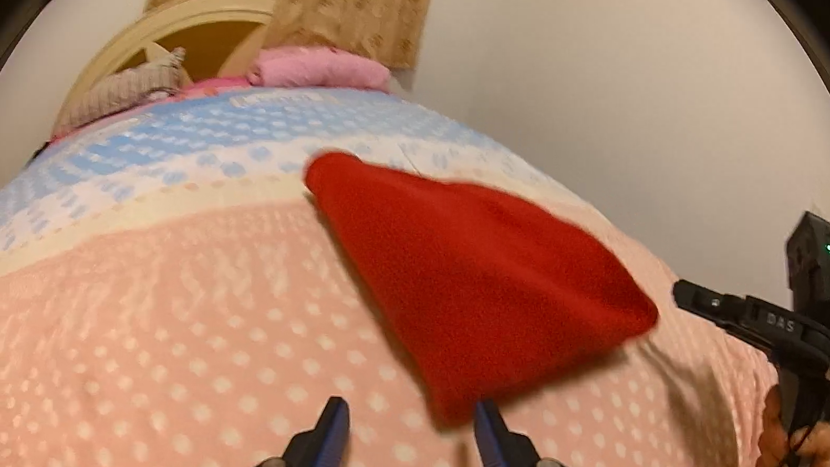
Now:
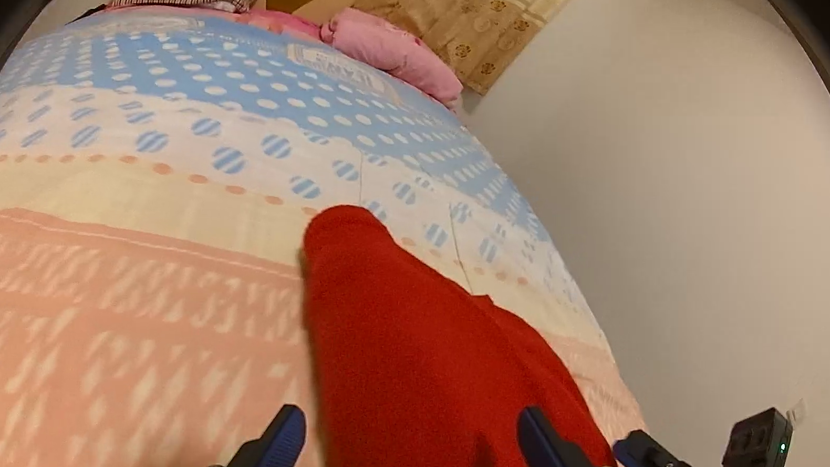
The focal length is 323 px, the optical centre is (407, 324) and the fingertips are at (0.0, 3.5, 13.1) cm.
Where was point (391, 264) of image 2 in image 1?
[371, 173]
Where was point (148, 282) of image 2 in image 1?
[209, 229]
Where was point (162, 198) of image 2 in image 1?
[199, 197]
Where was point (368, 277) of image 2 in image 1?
[356, 182]
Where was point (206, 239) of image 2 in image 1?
[238, 203]
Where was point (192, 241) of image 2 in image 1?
[230, 206]
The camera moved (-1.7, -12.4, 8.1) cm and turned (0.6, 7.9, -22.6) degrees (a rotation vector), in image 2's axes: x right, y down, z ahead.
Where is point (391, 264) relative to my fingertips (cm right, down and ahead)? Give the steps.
Match in image 1: (371, 173)
Lens distortion: too large to triangulate
Estimated depth ≈ 18.4 cm
Right of the camera = (x − centre x) × depth / focal length = (391 − 407) × 18.4 / 323 = -0.9 cm
Down from the camera = (y − centre y) × depth / focal length = (264 − 324) × 18.4 / 323 = -3.4 cm
From the fingertips = (right, down, depth) − fingertips = (-0.9, -3.4, 18.4) − (0.0, 3.5, 13.1) = (-0.9, -6.9, 5.3) cm
Between the fingers? no
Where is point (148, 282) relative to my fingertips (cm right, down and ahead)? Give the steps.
Match in image 1: (209, 229)
Lens distortion: too large to triangulate
Estimated depth ≈ 13.3 cm
Right of the camera ≈ -14.1 cm
Down from the camera ≈ -2.3 cm
From the fingertips = (right, down, depth) − fingertips = (-14.1, -2.3, 13.3) − (0.0, 3.5, 13.1) = (-14.1, -5.8, 0.2) cm
Between the fingers? no
